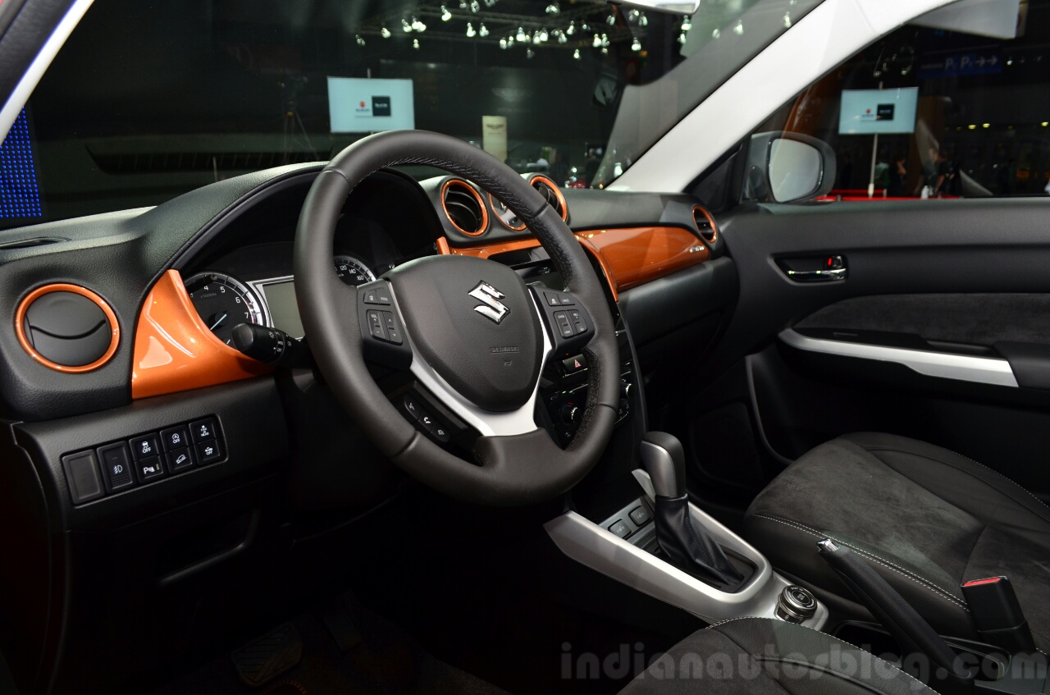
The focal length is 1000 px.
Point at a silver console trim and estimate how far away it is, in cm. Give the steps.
Pixel: (672, 578)
Opposite edges: (544, 527), (825, 613)
Apparent span = √((825 − 544)² + (613 − 527)²) = 294 px
True span ≈ 32.6 cm
Depth = focal length × true span ÷ apparent span = 1000 × 32.6 ÷ 294 = 110.9 cm
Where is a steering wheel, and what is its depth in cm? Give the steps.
Pixel: (458, 331)
Opposite edges: (332, 162), (571, 486)
Apparent span = √((571 − 332)² + (486 − 162)²) = 403 px
True span ≈ 36.4 cm
Depth = focal length × true span ÷ apparent span = 1000 × 36.4 ÷ 403 = 90.3 cm
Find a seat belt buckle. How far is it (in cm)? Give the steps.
Pixel: (998, 614)
Opposite edges: (974, 579), (1029, 653)
Apparent span = √((1029 − 974)² + (653 − 579)²) = 92 px
True span ≈ 8.6 cm
Depth = focal length × true span ÷ apparent span = 1000 × 8.6 ÷ 92 = 93.5 cm
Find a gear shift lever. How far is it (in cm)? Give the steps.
Pixel: (677, 515)
Opposite edges: (647, 434), (716, 581)
Apparent span = √((716 − 647)² + (581 − 434)²) = 162 px
True span ≈ 18.5 cm
Depth = focal length × true span ÷ apparent span = 1000 × 18.5 ÷ 162 = 114.2 cm
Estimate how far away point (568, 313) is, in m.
1.00
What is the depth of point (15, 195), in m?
1.20
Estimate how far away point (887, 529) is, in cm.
112.9
